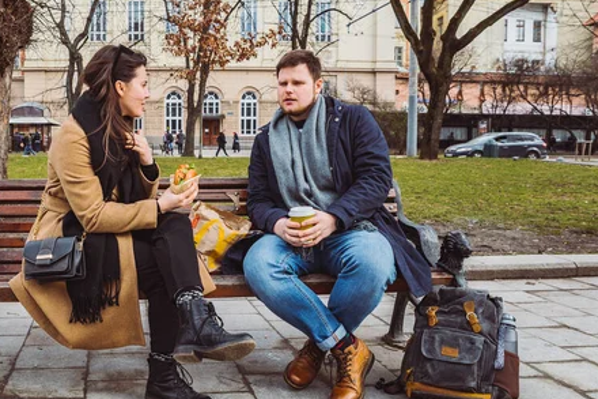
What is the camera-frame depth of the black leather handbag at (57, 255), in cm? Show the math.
Edges: (22, 258), (83, 258)
Physical size across the line of sight ≈ 26.6 cm
Apparent size = 83 - 22 = 61 px
Focal length ≈ 680 px
Depth = focal length * physical size / apparent size = 680 * 26.6 / 61 = 296.5 cm
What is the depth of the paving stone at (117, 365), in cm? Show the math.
Edges: (88, 368), (147, 367)
Physical size across the line of sight ≈ 32.0 cm
Apparent size = sqrt((147 - 88)^2 + (368 - 367)^2) = 59 px
Depth = focal length * physical size / apparent size = 680 * 32.0 / 59 = 368.8 cm
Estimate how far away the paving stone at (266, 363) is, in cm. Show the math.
Edges: (236, 362), (291, 360)
Physical size across the line of sight ≈ 30.7 cm
Apparent size = sqrt((291 - 236)^2 + (362 - 360)^2) = 55 px
Depth = focal length * physical size / apparent size = 680 * 30.7 / 55 = 379.6 cm
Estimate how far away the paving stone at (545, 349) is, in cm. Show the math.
Edges: (520, 357), (579, 357)
Physical size across the line of sight ≈ 34.2 cm
Apparent size = 579 - 520 = 59 px
Depth = focal length * physical size / apparent size = 680 * 34.2 / 59 = 394.2 cm
